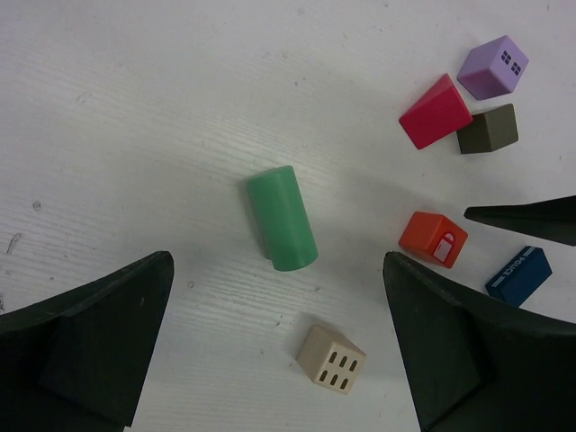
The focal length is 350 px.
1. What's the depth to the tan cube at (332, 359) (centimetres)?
21.8 centimetres
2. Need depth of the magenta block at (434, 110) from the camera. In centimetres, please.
24.4 centimetres
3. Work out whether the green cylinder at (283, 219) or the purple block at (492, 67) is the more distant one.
the purple block
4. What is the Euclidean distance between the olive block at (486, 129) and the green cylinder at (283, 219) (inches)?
6.5 inches
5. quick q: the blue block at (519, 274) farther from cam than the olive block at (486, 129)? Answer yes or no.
yes
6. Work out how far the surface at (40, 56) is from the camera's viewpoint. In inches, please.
6.8 inches
